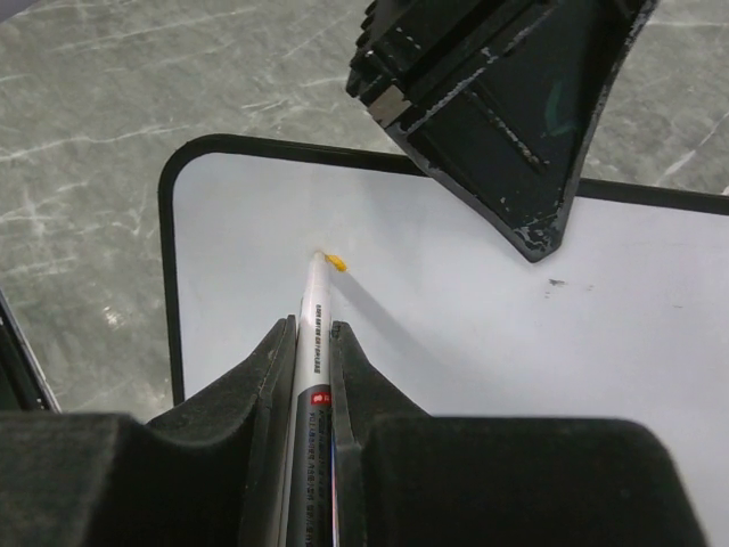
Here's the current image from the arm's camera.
the surface at (314, 473) depth ... 96 millimeters
the surface at (452, 307) distance to camera ... 194 millimeters
the surface at (351, 403) depth from viewpoint ... 86 millimeters
measured depth of the surface at (500, 305) ... 193 millimeters
camera depth of the surface at (111, 384) ... 370 millimeters
the surface at (39, 326) camera depth ... 379 millimeters
